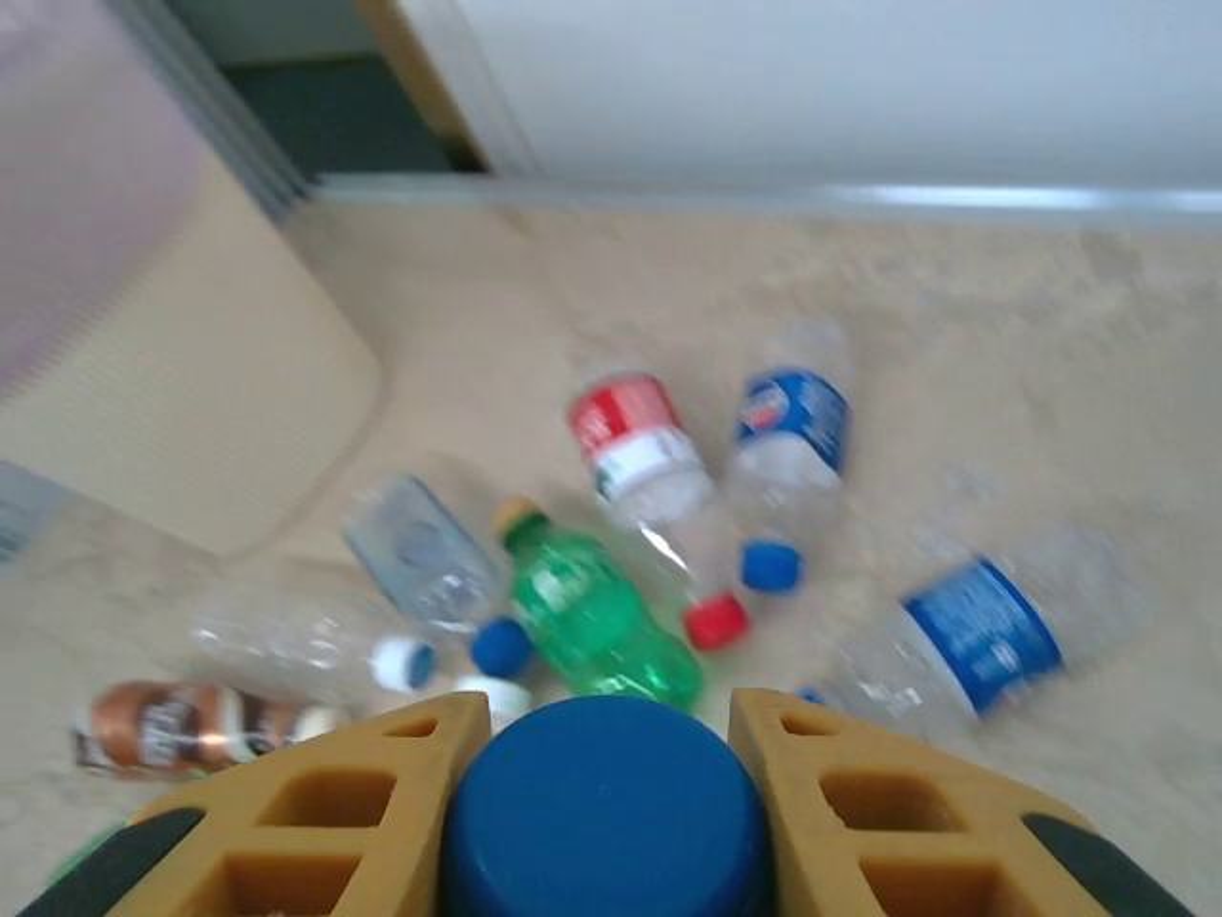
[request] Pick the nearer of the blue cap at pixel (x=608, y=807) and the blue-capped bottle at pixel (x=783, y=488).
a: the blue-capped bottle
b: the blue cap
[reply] b
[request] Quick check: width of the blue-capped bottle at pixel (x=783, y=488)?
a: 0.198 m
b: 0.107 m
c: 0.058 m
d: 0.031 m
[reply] c
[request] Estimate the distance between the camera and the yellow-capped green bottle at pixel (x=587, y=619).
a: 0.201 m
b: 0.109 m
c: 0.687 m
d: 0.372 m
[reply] d
